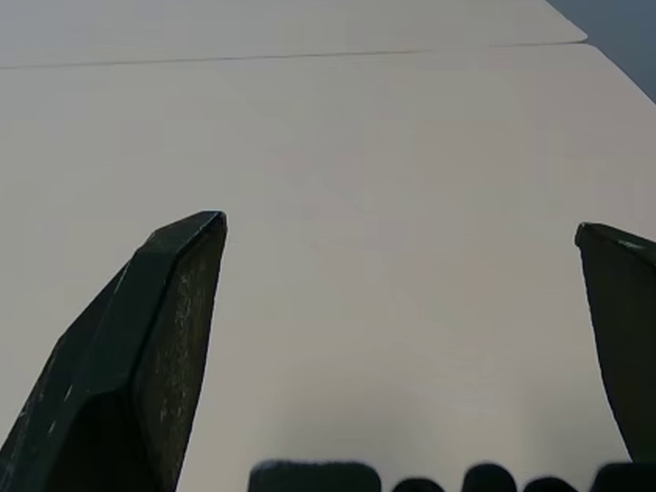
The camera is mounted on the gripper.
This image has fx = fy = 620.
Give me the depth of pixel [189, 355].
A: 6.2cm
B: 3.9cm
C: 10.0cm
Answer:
C: 10.0cm
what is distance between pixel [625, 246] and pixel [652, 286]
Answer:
1.1cm
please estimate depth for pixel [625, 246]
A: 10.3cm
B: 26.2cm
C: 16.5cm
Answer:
A: 10.3cm
